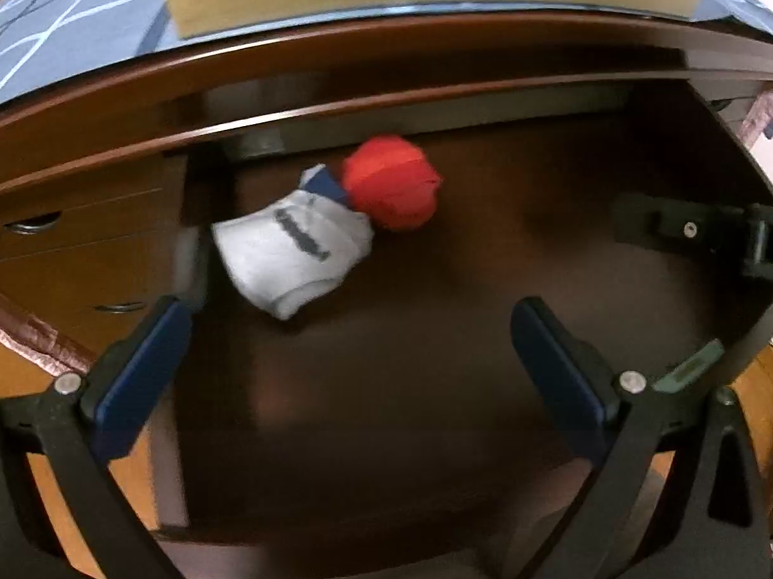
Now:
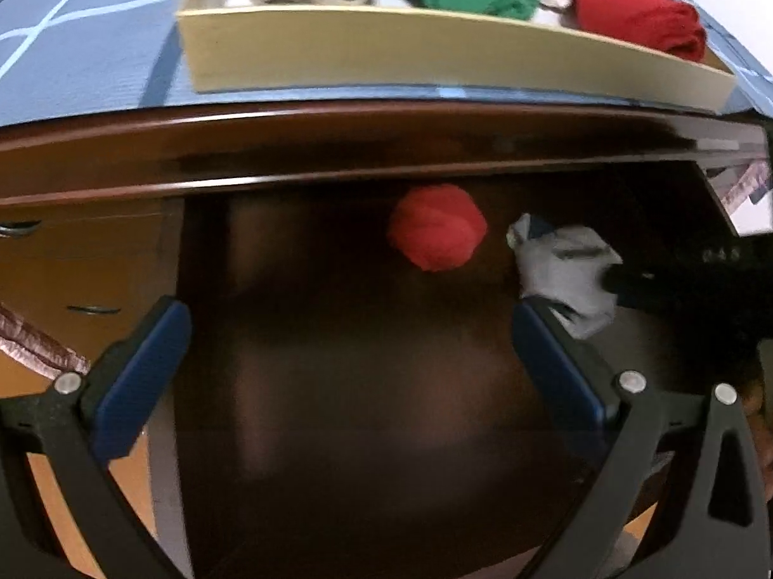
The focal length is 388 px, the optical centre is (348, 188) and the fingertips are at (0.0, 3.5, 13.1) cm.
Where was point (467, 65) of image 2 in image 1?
out of view
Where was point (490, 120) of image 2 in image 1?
[445, 32]
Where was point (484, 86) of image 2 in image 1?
[433, 2]
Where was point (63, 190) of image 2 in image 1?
[74, 159]
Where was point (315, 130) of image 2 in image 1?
[287, 59]
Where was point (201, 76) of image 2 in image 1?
[184, 23]
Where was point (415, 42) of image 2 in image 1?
out of view
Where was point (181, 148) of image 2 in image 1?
[172, 93]
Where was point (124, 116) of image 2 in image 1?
[121, 67]
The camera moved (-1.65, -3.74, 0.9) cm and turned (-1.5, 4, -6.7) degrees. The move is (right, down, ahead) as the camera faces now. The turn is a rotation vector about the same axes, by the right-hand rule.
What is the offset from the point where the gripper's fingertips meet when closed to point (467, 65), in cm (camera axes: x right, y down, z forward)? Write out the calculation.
Match in image 1: out of view, so can't triangulate
Depth by eye ≈ 12.3 cm
Right of the camera ≈ 4.0 cm
Down from the camera ≈ -4.2 cm
From the fingertips = (right, down, depth) − fingertips = (4.0, -4.2, 12.3) − (0.0, 3.5, 13.1) = (4.0, -7.7, -0.8) cm
Between the fingers? no
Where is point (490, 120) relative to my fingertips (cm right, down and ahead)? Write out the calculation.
Match in image 1: (445, 32)
Lens distortion: too large to triangulate
Depth by eye ≈ 13.9 cm
Right of the camera ≈ 5.4 cm
Down from the camera ≈ -2.6 cm
From the fingertips = (right, down, depth) − fingertips = (5.4, -2.6, 13.9) − (0.0, 3.5, 13.1) = (5.4, -6.1, 0.8) cm
Between the fingers? no
